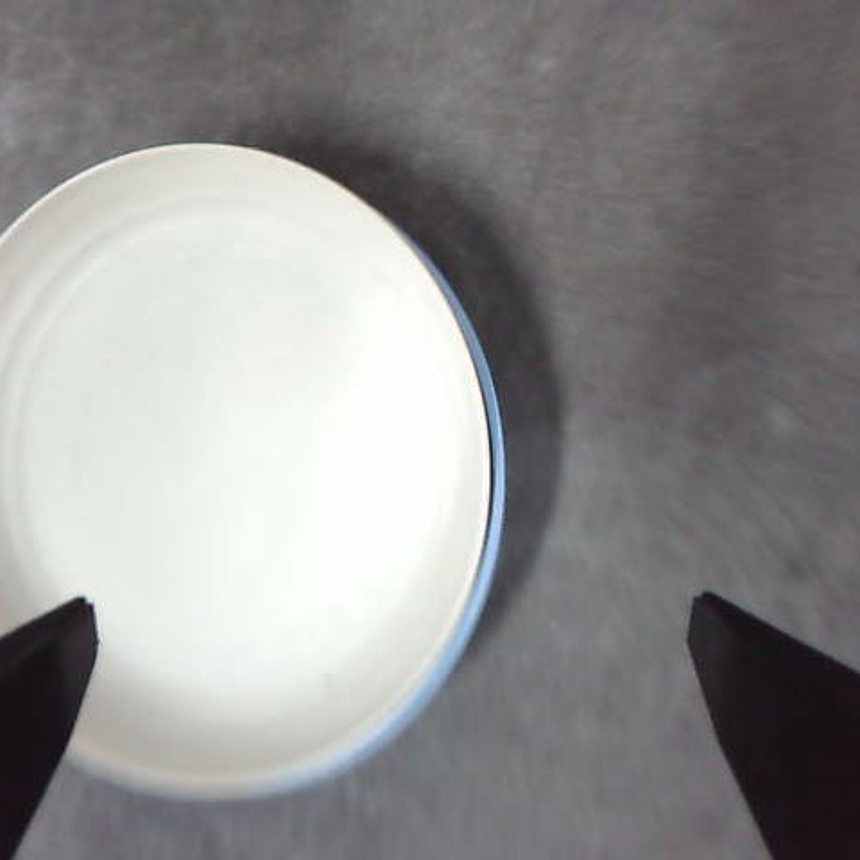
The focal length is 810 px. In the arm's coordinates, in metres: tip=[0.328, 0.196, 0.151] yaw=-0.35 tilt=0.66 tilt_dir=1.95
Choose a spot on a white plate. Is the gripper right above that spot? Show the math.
White plate: at (208, 412)
Spot straight below the gripper: (589, 572)
Gap right in the image ≈ -0.122 m
Gap up in the image ≈ 0.049 m
Image right, in the arm's axes = (cos(yaw), sin(yaw)) = (cos(-0.35), sin(-0.35)) = (0.939, -0.343)
Image up, in the arm's axes = (-sin(yaw), cos(yaw)) = (0.343, 0.939)
Move = gap right × image right + gap up × image up = -0.122 × (0.939, -0.343) + 0.049 × (0.343, 0.939) = (-0.098, 0.088) m
Target = tip + move = (0.328, 0.196) + (-0.098, 0.088) = (0.230, 0.284) m
Distance to move = √((-0.098)² + 0.088²) = 0.132 m
Lined up (within 0.02 m)? 0.132 ≥ 0.02, so no
